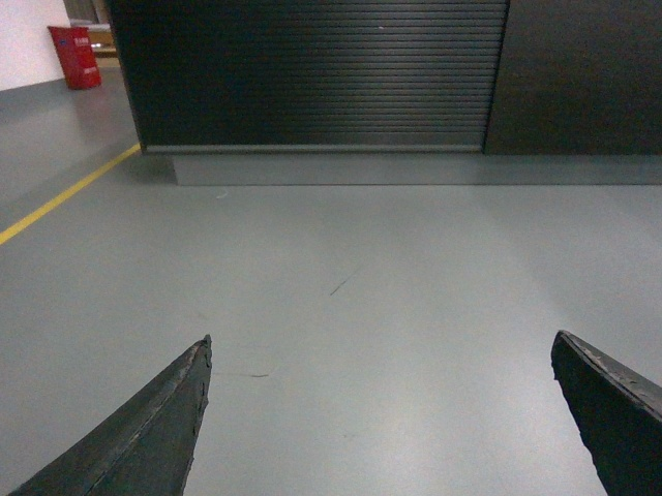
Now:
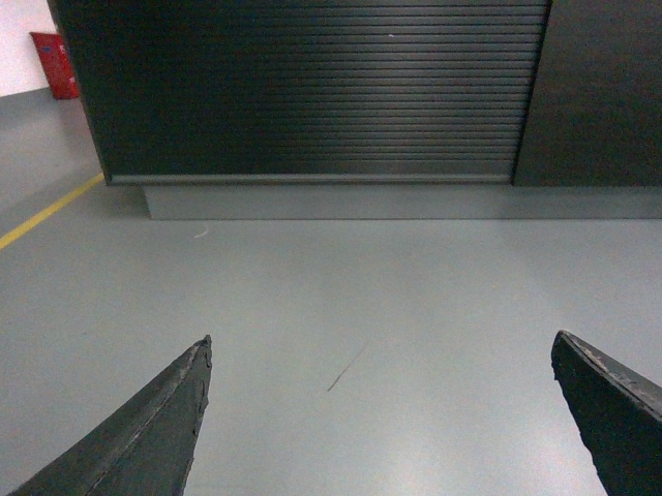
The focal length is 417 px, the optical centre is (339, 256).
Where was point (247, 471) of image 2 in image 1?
[275, 341]
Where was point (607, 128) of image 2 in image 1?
[560, 105]
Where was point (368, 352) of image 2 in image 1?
[363, 274]
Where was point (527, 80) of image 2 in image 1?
[492, 64]
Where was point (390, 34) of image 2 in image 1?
[380, 26]
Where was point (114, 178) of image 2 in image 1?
[149, 148]
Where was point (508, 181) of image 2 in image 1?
[480, 150]
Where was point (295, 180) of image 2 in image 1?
[302, 149]
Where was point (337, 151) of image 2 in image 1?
[337, 124]
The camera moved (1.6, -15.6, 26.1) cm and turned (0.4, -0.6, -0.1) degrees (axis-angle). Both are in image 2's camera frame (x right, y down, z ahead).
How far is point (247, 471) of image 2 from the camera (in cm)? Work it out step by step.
Match in image 1: (275, 341)
Lens distortion: small
With the camera's turn undone = (275, 341) rotated by (-0.4, 0.6, 0.1) degrees = (279, 344)
Shift in y = 344 - 471 = -127 px
Pixels from centre = 344 - 256 = 88 px
Depth = (focal length · move down - pixels from centre · move ahead) / shift = (417 · (-15.6) - 88 · 26.1) / (-127) = (-6505.2 - 2296.8) / (-127) = -8802 / (-127) = 69.3 cm
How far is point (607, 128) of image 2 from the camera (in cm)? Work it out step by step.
Match in image 1: (560, 105)
Lens distortion: small
With the camera's turn undone = (560, 105) rotated by (-0.4, 0.6, 0.1) degrees = (565, 108)
Shift in x = 565 - 607 = -42 px
Pixels from centre = 565 - 339 = 226 px
Depth = (focal length · move right - pixels from centre · move ahead) / shift = (417 · 1.6 - 226 · 26.1) / (-42) = (667.2 - 5898.6) / (-42) = -5231.4 / (-42) = 124.6 cm
